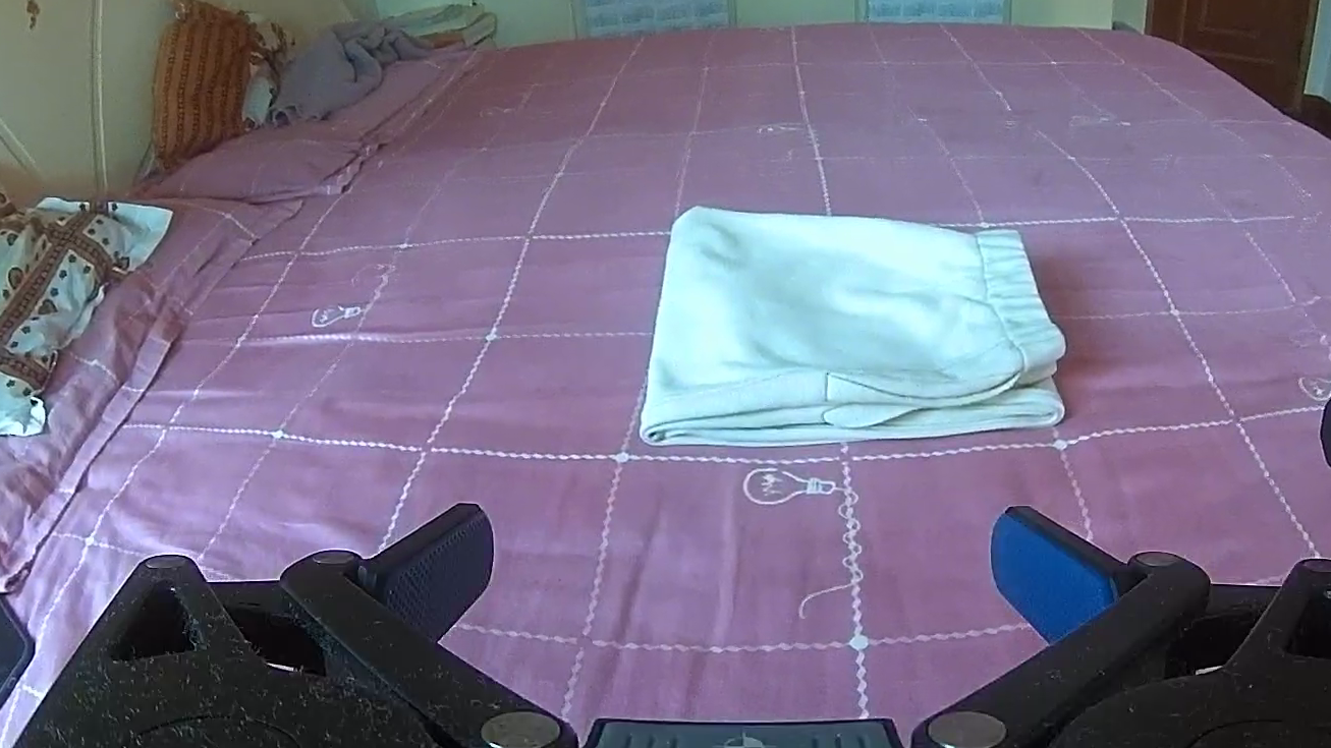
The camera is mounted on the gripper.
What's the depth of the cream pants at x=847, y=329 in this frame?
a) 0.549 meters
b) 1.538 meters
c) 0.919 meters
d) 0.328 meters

a

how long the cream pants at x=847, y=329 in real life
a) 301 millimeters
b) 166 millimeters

a

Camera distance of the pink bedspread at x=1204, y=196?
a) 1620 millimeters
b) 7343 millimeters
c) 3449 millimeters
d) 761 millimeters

d

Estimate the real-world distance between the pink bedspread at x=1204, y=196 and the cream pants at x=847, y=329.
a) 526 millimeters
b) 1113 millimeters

a

